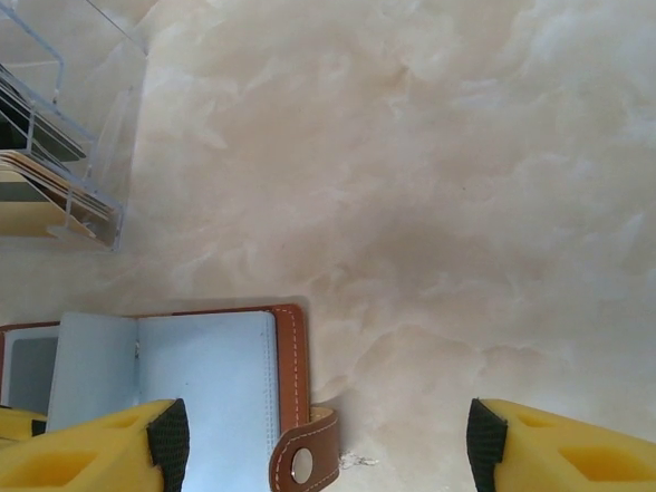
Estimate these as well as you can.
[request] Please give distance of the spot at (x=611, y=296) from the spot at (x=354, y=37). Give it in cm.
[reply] approx 14.5 cm
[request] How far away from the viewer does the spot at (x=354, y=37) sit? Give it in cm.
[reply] I'd estimate 19.3 cm.
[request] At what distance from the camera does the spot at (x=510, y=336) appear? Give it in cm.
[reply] 15.7 cm from the camera.
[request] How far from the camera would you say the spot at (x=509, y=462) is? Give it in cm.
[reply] 7.3 cm from the camera.
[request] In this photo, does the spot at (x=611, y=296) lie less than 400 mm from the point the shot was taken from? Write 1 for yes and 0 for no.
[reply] 1
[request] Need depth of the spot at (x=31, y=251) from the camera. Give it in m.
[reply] 0.222 m, roughly.
